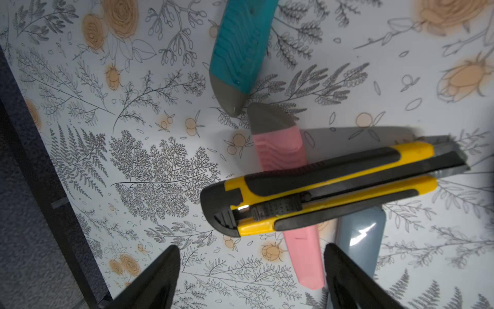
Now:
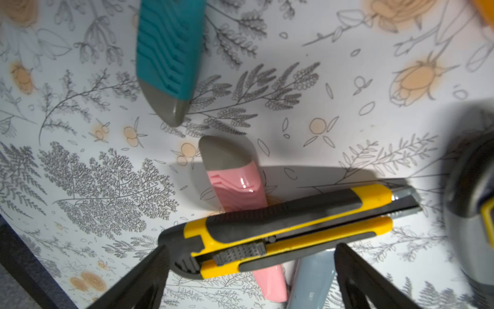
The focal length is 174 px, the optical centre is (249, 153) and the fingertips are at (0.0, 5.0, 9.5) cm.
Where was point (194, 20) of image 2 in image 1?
[264, 28]
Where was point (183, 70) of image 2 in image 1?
[249, 67]
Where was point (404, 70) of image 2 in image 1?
[453, 69]
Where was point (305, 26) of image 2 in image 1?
[358, 32]
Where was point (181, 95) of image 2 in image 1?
[243, 89]
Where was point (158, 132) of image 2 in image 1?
[215, 123]
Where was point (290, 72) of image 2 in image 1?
[341, 71]
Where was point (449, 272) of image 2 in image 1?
out of view
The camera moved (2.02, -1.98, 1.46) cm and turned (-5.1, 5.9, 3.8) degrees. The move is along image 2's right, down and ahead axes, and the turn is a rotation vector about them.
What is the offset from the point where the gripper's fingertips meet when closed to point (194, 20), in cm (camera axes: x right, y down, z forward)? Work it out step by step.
Match in image 1: (264, 28)
Lens distortion: small
With the camera's turn undone = (264, 28) rotated by (5.1, -5.9, -3.8) degrees = (237, 3)
Disparity in x = 237 − 194 = 43 px
Pixels from centre = 237 − 249 = -12 px
Depth = (focal length × move right − pixels from centre × move ahead) ÷ disparity = (174 × 2.02 − (-12) × 1.46) ÷ 43 = (351.48 − (-17.52)) ÷ 43 = 369 ÷ 43 = 8.6 cm
Right of the camera ≈ -2.7 cm
Down from the camera ≈ -6.1 cm
Offset = (right, down, depth) − fingertips = (-2.7, -6.1, 8.6) − (0.0, 5.0, 9.5) = (-2.7, -11.1, -0.9) cm
Would the fingertips close on that exact spot? no
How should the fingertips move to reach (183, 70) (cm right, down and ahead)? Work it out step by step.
Match in image 1: (249, 67)
Lens distortion: small
With the camera's turn undone = (249, 67) rotated by (5.1, -5.9, -3.8) degrees = (224, 47)
Disparity in x = 224 − 183 = 41 px
Pixels from centre = 224 − 249 = -25 px
Depth = (focal length × move right − pixels from centre × move ahead) ÷ disparity = (174 × 2.02 − (-25) × 1.46) ÷ 41 = (351.48 − (-36.5)) ÷ 41 = 387.98 ÷ 41 = 9.5 cm
Right of the camera ≈ -3.6 cm
Down from the camera ≈ -4.3 cm
Offset = (right, down, depth) − fingertips = (-3.6, -4.3, 9.5) − (0.0, 5.0, 9.5) = (-3.6, -9.3, 0.0) cm
Would the fingertips close on that exact spot? no
